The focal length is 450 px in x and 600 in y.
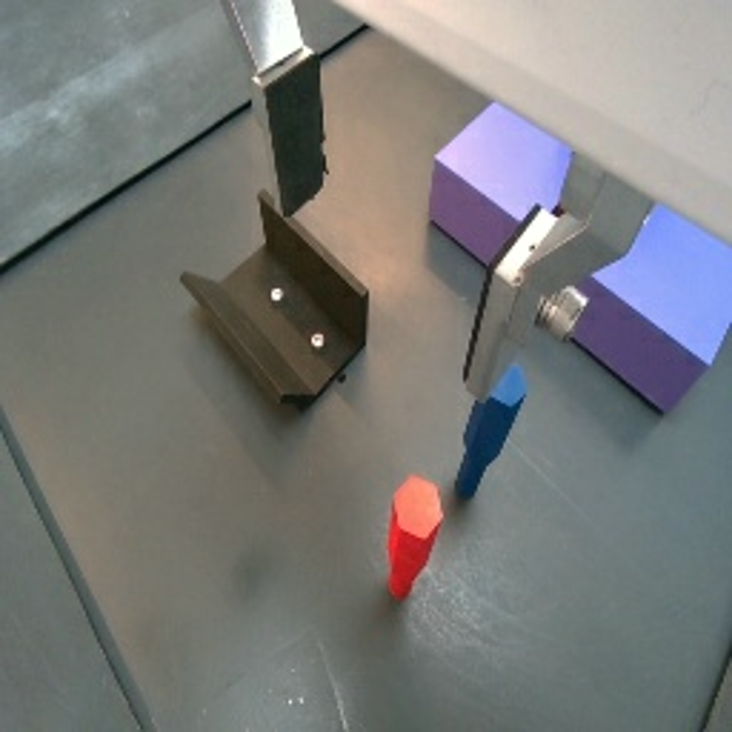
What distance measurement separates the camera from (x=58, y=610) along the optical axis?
25.7cm

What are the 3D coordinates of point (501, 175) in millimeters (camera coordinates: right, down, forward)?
(118, -117, 365)

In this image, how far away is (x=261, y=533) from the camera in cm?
29.4

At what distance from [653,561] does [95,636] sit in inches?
13.76

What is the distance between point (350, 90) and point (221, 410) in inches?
13.06

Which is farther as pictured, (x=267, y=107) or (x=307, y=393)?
(x=307, y=393)

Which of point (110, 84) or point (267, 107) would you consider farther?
point (110, 84)

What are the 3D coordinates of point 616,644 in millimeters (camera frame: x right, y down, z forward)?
(155, 126, 265)

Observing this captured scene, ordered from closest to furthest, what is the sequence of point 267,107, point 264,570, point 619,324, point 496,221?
point 267,107 < point 264,570 < point 619,324 < point 496,221

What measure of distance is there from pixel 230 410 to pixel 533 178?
27.9 cm

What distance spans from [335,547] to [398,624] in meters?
0.05

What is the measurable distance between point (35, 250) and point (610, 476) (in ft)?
1.64

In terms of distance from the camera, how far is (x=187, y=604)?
0.28 meters

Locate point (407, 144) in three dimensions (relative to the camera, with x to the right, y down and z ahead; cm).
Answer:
(5.2, -17.5, 46.8)

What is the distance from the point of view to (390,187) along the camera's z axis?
17.31 inches

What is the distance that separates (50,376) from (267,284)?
6.96 inches

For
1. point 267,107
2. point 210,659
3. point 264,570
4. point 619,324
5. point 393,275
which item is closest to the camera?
point 267,107

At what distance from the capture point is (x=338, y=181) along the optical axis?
443 millimetres

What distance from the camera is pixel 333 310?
0.36 m

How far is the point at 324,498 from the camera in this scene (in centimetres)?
30.4

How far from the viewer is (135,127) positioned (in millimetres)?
438

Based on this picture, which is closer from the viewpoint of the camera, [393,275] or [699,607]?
[699,607]

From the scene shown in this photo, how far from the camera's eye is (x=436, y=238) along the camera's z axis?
40.9 centimetres
